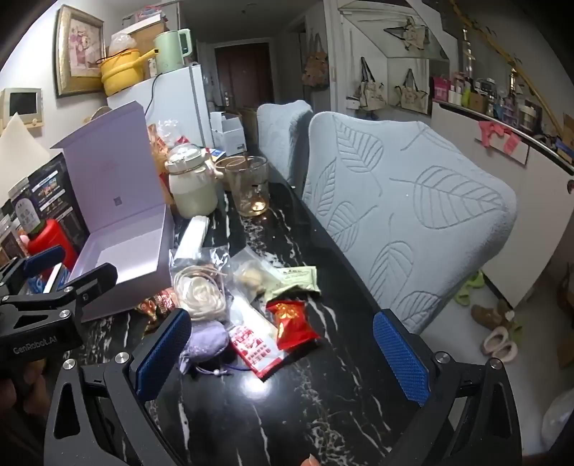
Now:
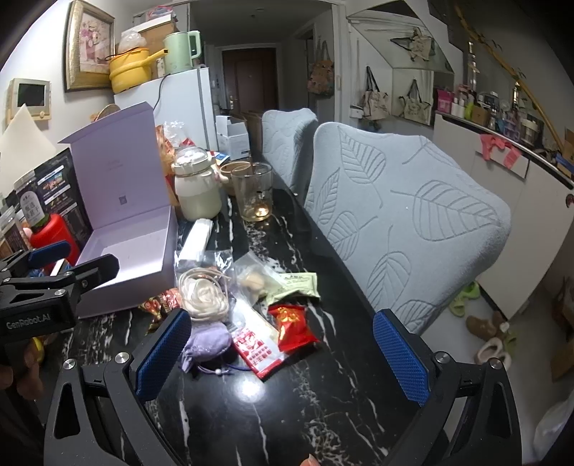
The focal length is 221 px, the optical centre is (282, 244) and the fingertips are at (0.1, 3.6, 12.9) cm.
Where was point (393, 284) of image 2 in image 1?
[395, 274]
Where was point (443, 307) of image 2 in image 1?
[449, 297]
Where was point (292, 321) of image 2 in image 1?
[290, 317]
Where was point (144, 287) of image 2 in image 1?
[140, 288]
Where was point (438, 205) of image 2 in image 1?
[439, 191]
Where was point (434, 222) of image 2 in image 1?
[436, 209]
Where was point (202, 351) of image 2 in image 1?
[199, 352]
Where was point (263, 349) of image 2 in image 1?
[261, 347]
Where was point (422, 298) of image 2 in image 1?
[426, 289]
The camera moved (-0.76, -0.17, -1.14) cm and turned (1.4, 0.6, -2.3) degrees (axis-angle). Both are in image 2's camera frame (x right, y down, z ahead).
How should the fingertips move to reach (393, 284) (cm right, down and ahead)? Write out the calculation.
Match in image 1: (395, 274)
Lens distortion: too large to triangulate
Depth by eye ≈ 30.5 cm
Right of the camera ≈ 16.9 cm
Down from the camera ≈ 6.0 cm
From the fingertips = (right, down, depth) - fingertips = (16.9, 6.0, 30.5) - (0.1, 3.6, 12.9) = (16.8, 2.4, 17.6) cm
Would the fingertips close on that exact spot? no
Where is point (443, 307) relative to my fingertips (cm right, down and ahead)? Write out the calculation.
Match in image 1: (449, 297)
Lens distortion: too large to triangulate
Depth by eye ≈ 22.3 cm
Right of the camera ≈ 21.0 cm
Down from the camera ≈ 8.1 cm
From the fingertips = (right, down, depth) - fingertips = (21.0, 8.1, 22.3) - (0.1, 3.6, 12.9) = (20.9, 4.5, 9.4) cm
Would the fingertips close on that exact spot? no
